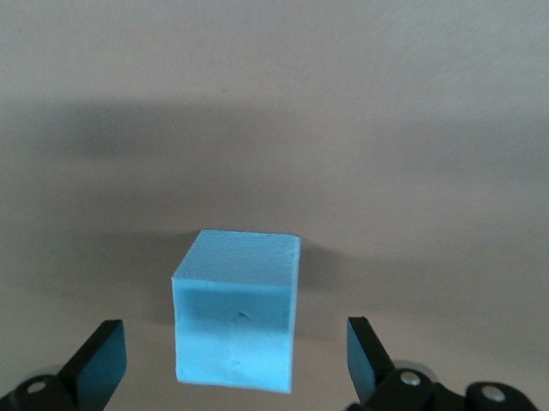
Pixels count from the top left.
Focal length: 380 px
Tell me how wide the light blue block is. 0.055 metres.
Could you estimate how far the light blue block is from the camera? 0.168 metres.
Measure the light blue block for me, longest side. 0.079 metres.
